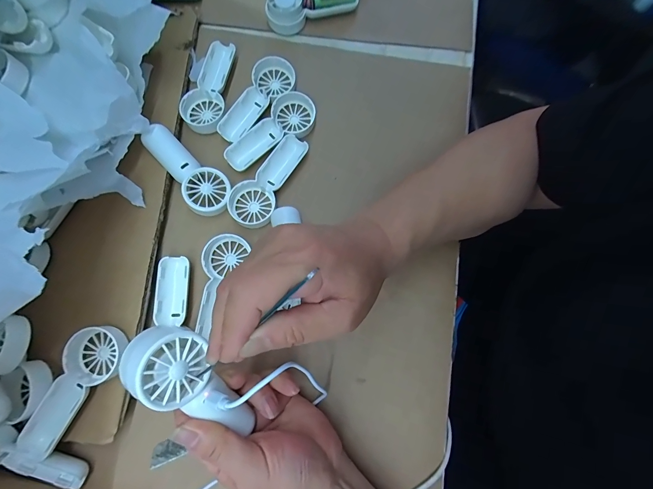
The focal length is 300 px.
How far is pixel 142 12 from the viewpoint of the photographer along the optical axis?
0.285 m

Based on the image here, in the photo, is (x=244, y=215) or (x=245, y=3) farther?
(x=245, y=3)

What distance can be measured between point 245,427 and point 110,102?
297 mm

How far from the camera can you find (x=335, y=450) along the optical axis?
247 millimetres

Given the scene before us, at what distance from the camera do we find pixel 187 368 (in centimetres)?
19.4

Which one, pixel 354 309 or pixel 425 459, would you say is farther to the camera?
pixel 425 459

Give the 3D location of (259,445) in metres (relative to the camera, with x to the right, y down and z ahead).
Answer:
(-0.047, 0.141, 0.212)

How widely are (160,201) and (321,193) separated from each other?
0.168m

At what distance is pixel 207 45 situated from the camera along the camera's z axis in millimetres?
356

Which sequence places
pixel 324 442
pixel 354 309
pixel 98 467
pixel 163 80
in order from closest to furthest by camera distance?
pixel 354 309 → pixel 324 442 → pixel 98 467 → pixel 163 80

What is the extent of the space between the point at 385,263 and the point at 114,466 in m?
0.310

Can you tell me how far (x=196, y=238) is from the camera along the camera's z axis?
32.7cm

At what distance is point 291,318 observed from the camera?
17.3 centimetres

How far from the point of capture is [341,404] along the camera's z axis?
0.290 m

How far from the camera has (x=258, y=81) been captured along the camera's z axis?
35.1 cm

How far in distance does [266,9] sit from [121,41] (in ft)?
0.533

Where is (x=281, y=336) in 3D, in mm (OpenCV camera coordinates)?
(-25, 51, 170)

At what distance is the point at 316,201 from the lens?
0.339m

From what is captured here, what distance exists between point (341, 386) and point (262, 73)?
0.355 meters

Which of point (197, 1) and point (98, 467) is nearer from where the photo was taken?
point (98, 467)

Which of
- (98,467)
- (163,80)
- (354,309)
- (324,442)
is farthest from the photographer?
(163,80)

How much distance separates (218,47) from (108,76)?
0.133m

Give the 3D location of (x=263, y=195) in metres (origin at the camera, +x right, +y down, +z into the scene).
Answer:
(-0.068, -0.053, 0.329)
